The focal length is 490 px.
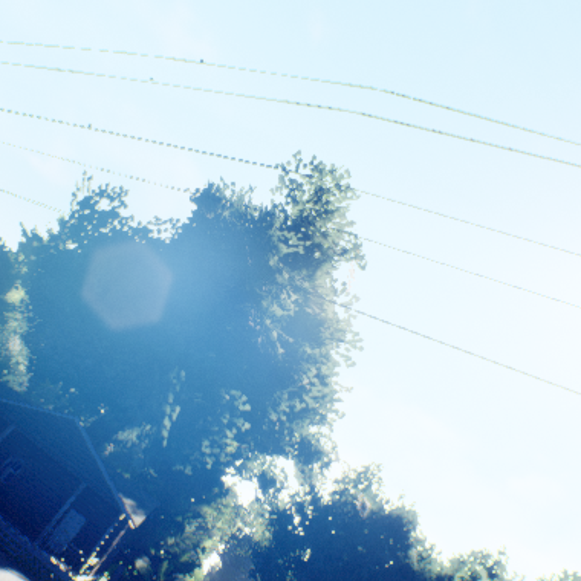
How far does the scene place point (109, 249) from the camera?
29343 millimetres

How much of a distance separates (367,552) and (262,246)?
3669 cm

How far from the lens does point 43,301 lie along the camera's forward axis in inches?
1364

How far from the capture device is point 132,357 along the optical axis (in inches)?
1195

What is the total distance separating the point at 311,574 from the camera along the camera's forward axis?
2064 inches

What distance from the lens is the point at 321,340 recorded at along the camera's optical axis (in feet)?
127

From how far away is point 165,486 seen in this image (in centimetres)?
3653

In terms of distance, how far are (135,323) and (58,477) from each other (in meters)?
10.5

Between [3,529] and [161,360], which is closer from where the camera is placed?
[3,529]

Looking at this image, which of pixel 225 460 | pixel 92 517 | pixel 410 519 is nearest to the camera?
pixel 92 517

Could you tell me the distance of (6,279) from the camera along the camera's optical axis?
4647 cm

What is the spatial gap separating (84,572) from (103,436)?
539 inches

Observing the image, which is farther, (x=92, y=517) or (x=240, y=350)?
(x=240, y=350)

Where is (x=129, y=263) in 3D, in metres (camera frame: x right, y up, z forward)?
(-11.19, 1.80, 32.80)

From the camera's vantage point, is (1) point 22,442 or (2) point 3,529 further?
(1) point 22,442

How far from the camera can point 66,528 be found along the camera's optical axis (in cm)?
2745

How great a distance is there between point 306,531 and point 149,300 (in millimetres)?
36217

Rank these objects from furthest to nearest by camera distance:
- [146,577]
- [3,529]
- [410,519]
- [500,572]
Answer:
[410,519], [500,572], [146,577], [3,529]

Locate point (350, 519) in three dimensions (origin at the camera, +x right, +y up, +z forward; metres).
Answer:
(5.87, -23.18, 50.09)

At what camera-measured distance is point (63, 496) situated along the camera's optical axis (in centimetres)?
2817

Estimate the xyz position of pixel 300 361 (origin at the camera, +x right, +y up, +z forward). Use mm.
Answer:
(627, -5798, 39768)

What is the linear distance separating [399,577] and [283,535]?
12.0 m

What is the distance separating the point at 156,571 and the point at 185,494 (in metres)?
5.61
